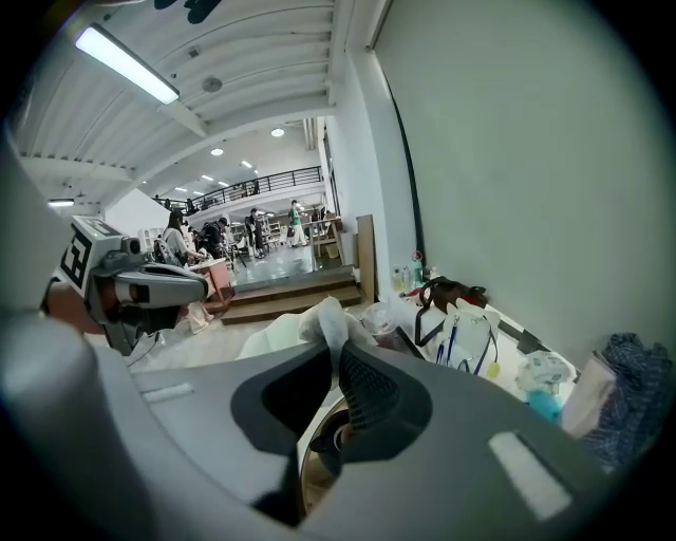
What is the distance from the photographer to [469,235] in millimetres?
674

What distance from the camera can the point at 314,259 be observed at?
8.769 ft

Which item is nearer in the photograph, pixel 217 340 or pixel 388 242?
pixel 388 242

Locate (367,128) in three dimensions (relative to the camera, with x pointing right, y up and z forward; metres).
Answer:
(0.227, 1.072, 1.008)

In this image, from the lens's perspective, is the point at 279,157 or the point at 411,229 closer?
the point at 411,229

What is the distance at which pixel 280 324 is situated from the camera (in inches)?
38.74

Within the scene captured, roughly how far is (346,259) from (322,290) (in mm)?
630

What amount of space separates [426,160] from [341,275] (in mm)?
1754

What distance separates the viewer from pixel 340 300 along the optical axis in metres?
1.816

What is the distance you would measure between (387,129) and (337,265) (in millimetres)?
1958

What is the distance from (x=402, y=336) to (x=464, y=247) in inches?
32.34

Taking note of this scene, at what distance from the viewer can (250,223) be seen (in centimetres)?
385.9

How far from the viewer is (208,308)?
6.678 ft

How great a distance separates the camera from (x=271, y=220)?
13.204ft

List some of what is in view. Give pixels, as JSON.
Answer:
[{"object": "tea bag", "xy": [330, 319]}]

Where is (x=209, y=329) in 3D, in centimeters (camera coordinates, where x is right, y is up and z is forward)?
(-169.0, -82.9, 170.5)

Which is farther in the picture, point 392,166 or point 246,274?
point 246,274

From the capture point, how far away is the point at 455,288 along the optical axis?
0.752 metres
